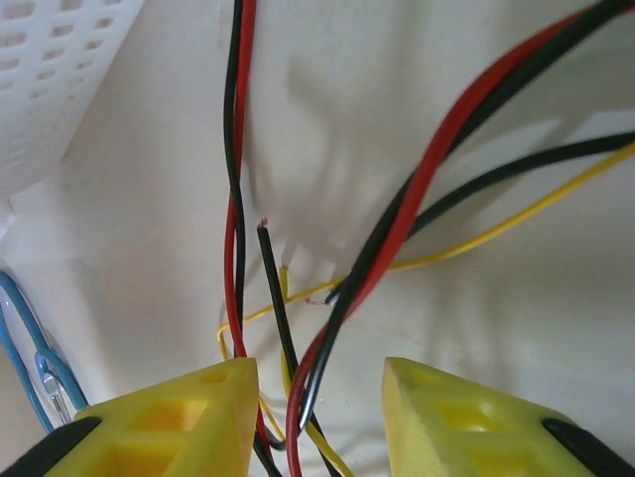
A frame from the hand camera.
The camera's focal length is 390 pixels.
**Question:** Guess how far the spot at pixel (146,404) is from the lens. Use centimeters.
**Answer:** Depth: 7.0 cm.

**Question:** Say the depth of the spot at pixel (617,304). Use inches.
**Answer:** That's 3.2 in.

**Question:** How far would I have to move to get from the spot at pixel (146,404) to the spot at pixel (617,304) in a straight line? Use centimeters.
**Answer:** Estimated: 9.7 cm.

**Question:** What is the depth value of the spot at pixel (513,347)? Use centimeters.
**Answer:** 9.8 cm from the camera.

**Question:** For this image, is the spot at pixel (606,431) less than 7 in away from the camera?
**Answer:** Yep

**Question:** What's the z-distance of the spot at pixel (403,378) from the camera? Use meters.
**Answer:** 0.081 m.

